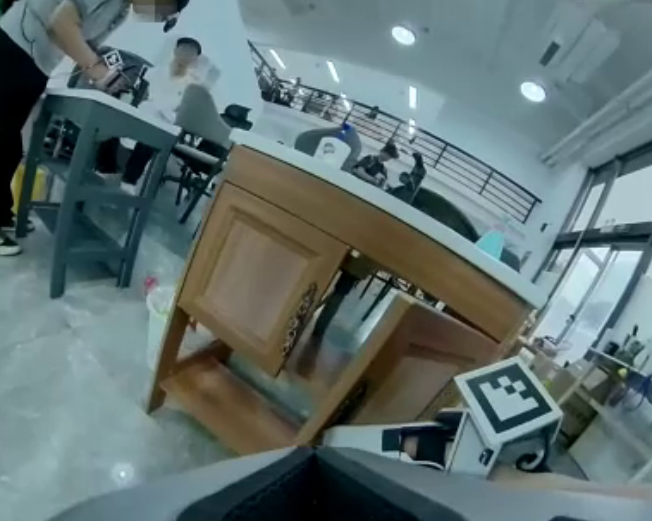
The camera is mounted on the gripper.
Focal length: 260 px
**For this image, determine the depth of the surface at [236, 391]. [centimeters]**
roughly 67.8 cm

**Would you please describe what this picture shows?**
A tilted wide-angle view of a bright indoor space shows a wooden cabinet with a pale top, a device bearing a black-and-white square marker in front of it, people around a grey table at the left, and a railed upper level behind.

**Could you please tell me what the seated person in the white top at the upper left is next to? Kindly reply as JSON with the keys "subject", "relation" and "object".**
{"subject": "seated person in white top", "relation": "next to", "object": "grey table"}

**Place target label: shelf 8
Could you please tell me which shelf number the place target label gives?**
Shelf 8

